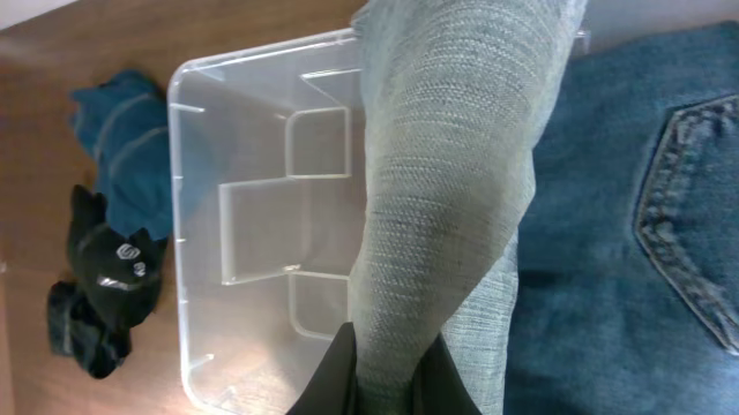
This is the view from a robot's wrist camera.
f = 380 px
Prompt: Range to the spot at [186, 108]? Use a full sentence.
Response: The camera's distance to the spot at [186, 108] comes out to 29.6 cm.

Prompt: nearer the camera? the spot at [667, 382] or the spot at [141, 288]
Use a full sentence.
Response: In the comparison between the spot at [667, 382] and the spot at [141, 288], the closer to the camera is the spot at [667, 382].

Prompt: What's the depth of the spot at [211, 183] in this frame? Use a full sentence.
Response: The distance between the lens and the spot at [211, 183] is 32.1 cm.

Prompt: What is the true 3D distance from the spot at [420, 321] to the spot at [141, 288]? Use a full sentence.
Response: In the real scene, the spot at [420, 321] and the spot at [141, 288] are separated by 52.0 cm, point to point.

